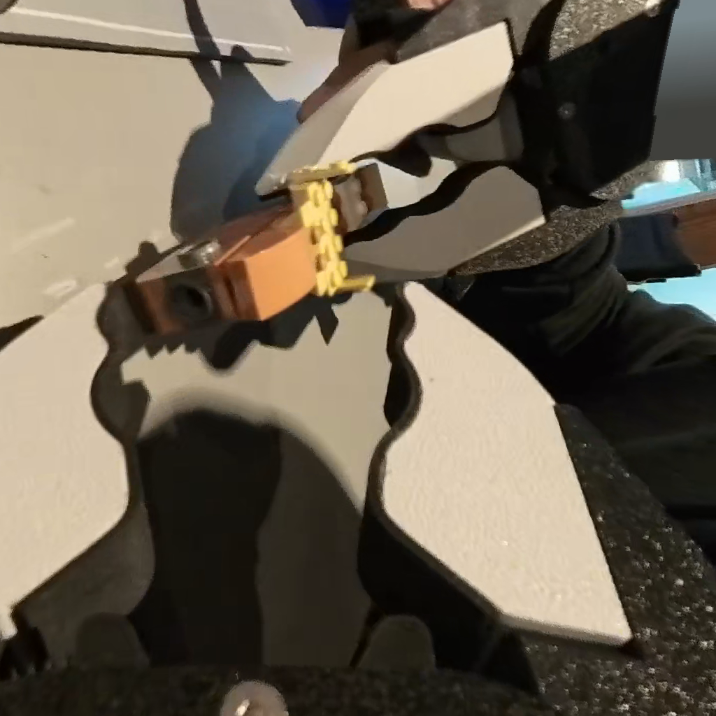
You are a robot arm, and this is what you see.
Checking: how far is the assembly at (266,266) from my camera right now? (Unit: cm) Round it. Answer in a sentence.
Relative to the camera, the assembly at (266,266) sits at a depth of 13 centimeters.
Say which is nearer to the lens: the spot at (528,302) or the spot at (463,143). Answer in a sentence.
Of the two, the spot at (528,302) and the spot at (463,143), the one nearest the camera is the spot at (463,143).
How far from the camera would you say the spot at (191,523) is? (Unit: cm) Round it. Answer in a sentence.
The camera is separated from the spot at (191,523) by 18 centimeters.
